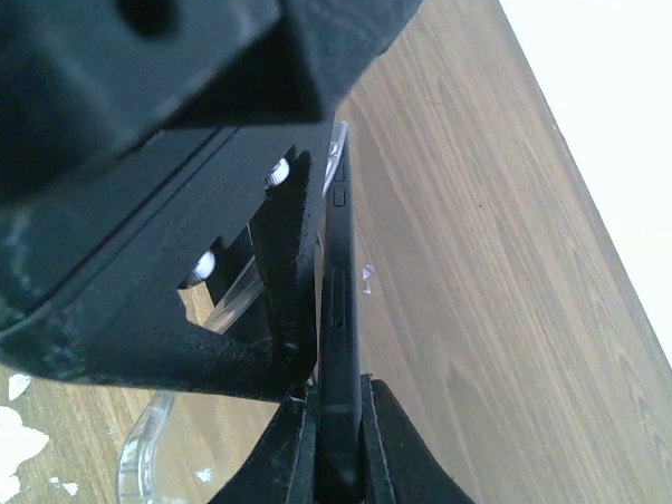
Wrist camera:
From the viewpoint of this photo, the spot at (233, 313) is 106 millimetres away.
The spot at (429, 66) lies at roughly 345 millimetres from the camera.
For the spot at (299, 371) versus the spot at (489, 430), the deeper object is the spot at (489, 430).
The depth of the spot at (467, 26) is 383 millimetres.
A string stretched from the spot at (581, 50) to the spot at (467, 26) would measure 111 millimetres.
